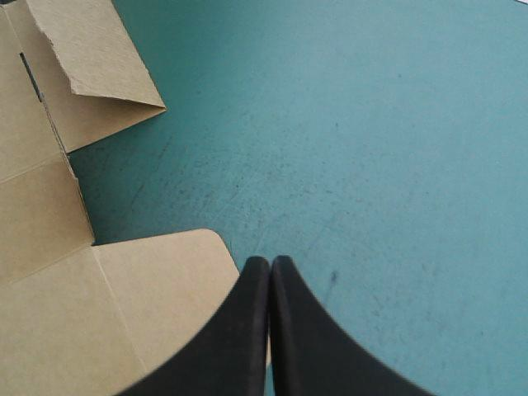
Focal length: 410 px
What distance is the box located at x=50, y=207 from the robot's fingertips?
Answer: 12 inches.
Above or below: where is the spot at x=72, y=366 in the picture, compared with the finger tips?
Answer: Below.
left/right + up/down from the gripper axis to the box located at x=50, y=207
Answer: Left 8 inches; down 3 inches.
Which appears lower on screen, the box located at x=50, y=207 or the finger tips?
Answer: The finger tips.
